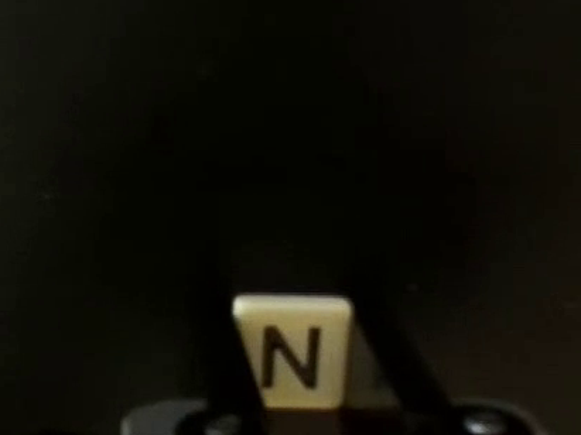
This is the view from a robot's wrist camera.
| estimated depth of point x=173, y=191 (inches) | 6.4 |
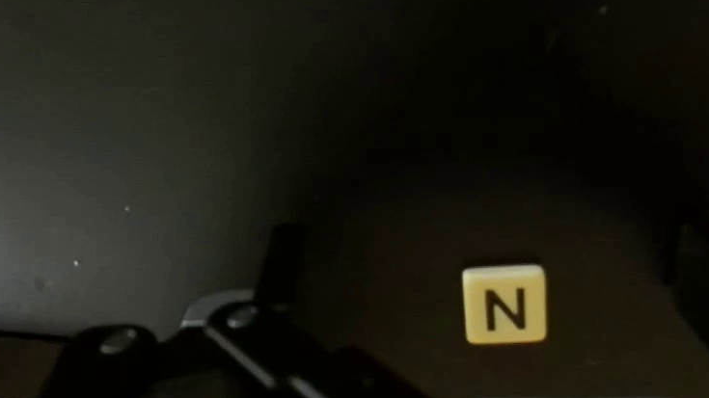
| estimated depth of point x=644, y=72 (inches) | 5.8 |
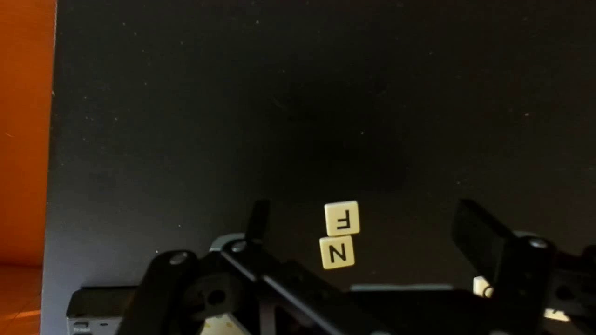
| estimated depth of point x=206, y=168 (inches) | 7.5 |
